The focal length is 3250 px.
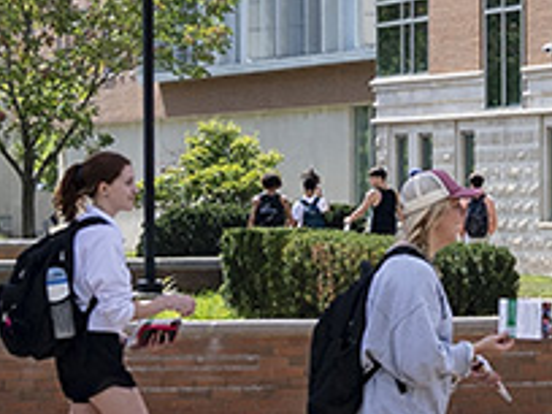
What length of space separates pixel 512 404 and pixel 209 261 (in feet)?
42.8

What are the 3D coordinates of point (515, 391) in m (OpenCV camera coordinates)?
(1.31, 1.01, 18.03)

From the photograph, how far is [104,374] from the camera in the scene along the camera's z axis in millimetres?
10312

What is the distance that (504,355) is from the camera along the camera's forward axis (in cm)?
1796

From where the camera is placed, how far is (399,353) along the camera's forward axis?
29.1ft

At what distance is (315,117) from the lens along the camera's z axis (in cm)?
6745

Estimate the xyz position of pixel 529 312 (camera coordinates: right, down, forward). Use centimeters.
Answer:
(69, 29, 892)

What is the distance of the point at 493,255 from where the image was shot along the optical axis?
1978 centimetres

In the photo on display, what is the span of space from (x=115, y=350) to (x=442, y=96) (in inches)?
1675

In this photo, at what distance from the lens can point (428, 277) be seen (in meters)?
8.90

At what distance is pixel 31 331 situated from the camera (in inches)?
404

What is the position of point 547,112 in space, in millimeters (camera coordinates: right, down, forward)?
(4023, -1407, 48658)

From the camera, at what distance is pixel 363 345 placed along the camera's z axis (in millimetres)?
8963

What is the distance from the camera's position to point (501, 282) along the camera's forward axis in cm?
1975
